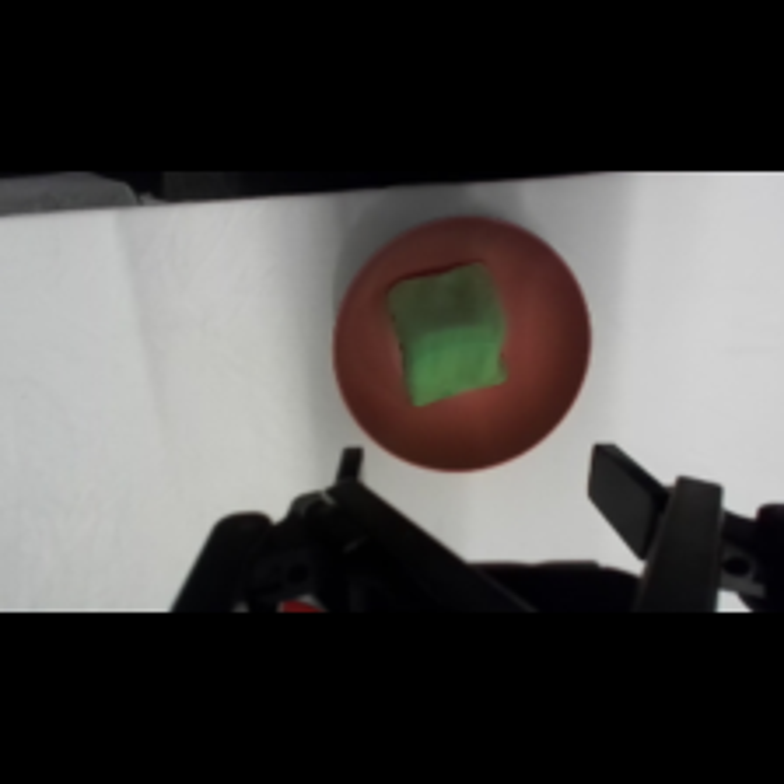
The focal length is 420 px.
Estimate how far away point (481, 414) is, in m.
0.34
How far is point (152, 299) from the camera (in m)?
0.32
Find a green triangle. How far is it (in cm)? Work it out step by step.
Pixel: (449, 337)
Edge pixels: (435, 273), (465, 391)
Span in pixels = √((465 − 435)² + (391 − 273)²) = 122 px
True span ≈ 9.2 cm
Depth = focal length × true span / span in pixels = 420 × 9.2 / 122 = 31.7 cm
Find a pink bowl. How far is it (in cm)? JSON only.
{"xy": [547, 414], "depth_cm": 30.7}
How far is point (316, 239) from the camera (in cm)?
31.7
